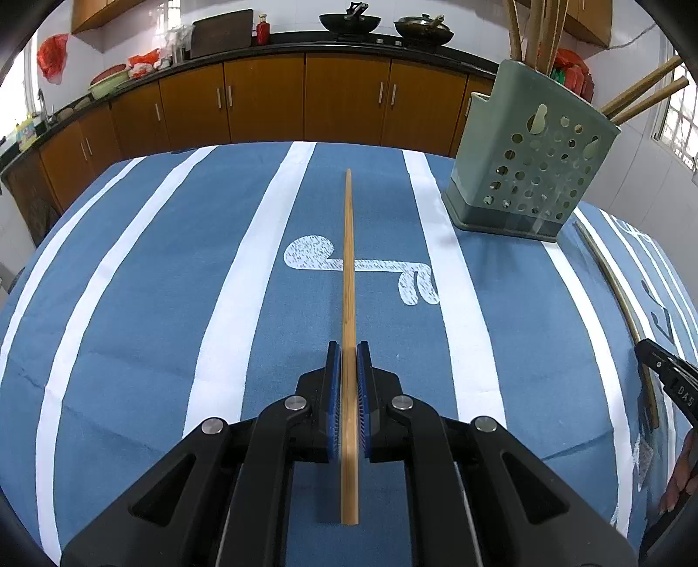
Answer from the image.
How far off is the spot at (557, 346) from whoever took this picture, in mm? 138
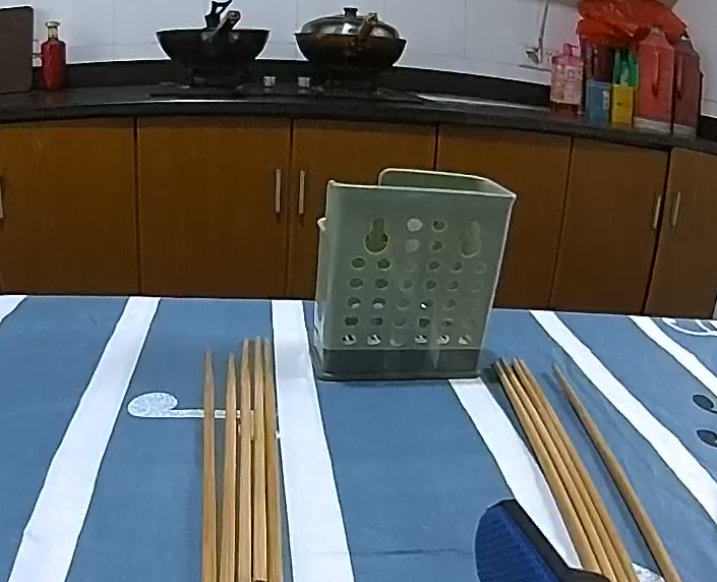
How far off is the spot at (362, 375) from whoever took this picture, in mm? 456
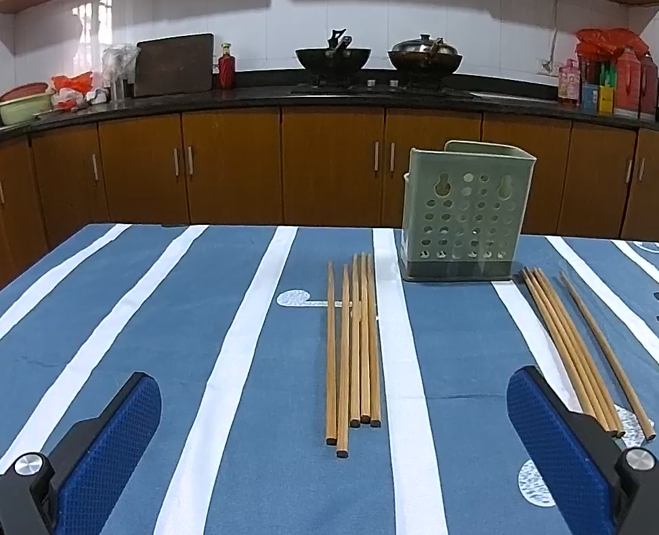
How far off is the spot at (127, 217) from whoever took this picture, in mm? 1588
